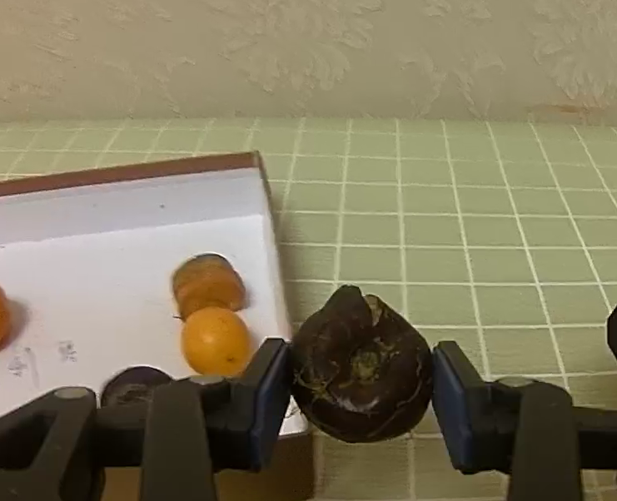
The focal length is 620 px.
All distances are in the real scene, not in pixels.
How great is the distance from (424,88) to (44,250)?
0.332 m

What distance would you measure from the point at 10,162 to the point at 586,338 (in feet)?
1.422

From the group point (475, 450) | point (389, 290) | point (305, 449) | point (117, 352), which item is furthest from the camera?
point (389, 290)

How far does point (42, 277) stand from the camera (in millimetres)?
350

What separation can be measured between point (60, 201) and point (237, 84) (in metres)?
0.215

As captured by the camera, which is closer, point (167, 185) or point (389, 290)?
point (389, 290)

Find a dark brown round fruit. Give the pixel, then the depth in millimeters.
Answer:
(363, 376), 144 millimeters

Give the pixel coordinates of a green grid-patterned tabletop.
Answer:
[546,210]

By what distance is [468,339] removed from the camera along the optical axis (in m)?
0.301

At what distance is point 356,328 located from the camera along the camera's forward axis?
15.2cm

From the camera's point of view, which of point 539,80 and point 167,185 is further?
point 539,80

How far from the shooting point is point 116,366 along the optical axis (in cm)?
29.2

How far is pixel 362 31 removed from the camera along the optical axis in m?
0.488

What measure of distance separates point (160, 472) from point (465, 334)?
0.247m

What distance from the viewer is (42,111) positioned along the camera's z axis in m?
0.551

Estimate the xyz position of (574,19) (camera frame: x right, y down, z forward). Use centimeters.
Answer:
(22.2, -19.3, 46.0)

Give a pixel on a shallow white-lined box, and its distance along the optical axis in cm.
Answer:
(47, 218), 37.2 cm

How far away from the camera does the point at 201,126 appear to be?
1.608 ft

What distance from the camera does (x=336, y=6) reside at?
47.8 cm

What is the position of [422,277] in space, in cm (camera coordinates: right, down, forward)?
(6.3, 1.5, 34.3)
